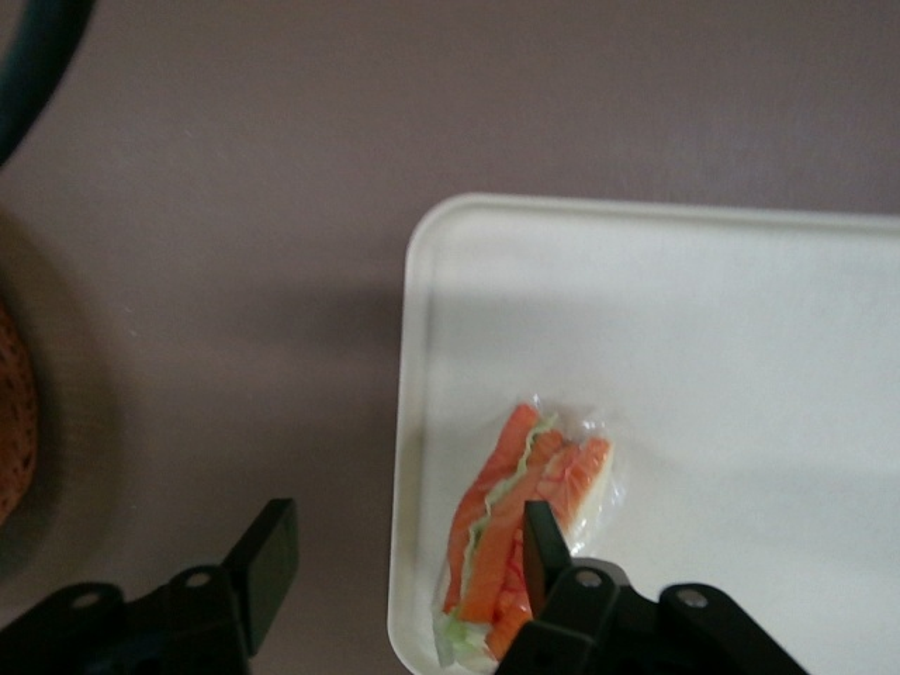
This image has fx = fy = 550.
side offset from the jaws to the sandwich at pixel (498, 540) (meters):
0.029 right
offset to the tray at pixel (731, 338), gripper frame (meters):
0.140 right, 0.041 up, 0.092 forward
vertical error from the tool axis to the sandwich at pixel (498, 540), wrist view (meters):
0.028 down
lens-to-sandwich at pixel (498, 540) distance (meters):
0.205
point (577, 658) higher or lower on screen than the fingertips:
lower
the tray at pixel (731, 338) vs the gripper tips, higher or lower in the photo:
higher
